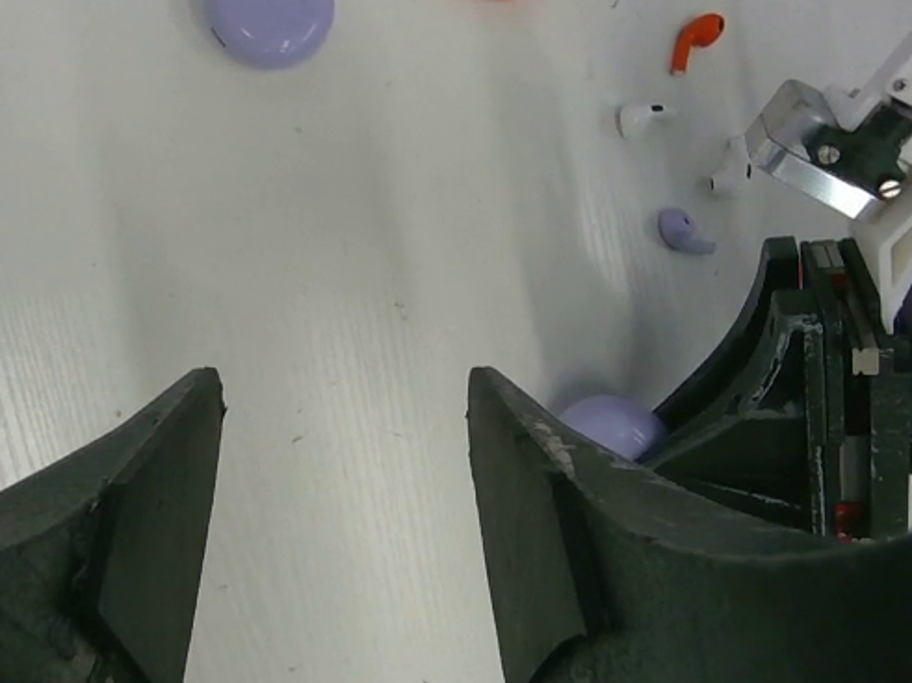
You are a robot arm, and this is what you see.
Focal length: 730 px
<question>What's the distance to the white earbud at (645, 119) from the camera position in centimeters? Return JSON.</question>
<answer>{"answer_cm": 32.4}</answer>
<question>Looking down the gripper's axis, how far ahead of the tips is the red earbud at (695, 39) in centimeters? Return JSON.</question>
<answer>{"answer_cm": 22.6}</answer>
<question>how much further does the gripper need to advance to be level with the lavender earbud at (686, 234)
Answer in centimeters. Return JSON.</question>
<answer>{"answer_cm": 15.1}</answer>
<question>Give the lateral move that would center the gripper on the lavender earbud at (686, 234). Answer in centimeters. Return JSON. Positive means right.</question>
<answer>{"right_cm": 15.7}</answer>
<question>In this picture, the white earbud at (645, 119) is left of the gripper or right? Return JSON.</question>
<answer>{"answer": "right"}</answer>
